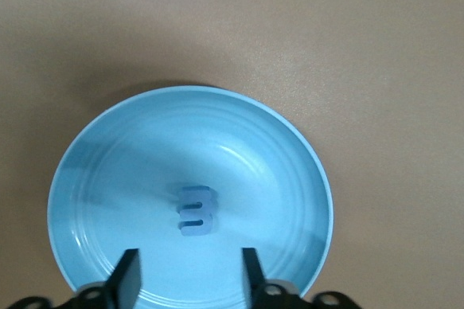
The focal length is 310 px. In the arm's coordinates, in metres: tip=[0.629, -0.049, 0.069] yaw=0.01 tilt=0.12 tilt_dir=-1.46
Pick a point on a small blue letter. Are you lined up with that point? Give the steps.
Small blue letter: at (196, 212)
Spot straight below the gripper: (194, 211)
Offset right in the image ≈ 0.002 m
Offset up in the image ≈ -0.001 m
Image right, in the arm's axes = (cos(yaw), sin(yaw)) = (cos(0.01), sin(0.01)) = (1.000, 0.010)
Image up, in the arm's axes = (-sin(yaw), cos(yaw)) = (-0.010, 1.000)
Move = offset right × image right + offset up × image up = 0.002 × (1.000, 0.010) + (-0.001) × (-0.010, 1.000) = (0.002, -0.001) m
Target = tip + move = (0.629, -0.049) + (0.002, -0.001) = (0.631, -0.050) m
Length of the move = √(0.002² + (-0.001)²) = 0.002 m
Lined up (within 0.02 m)? 0.002 < 0.02, so yes
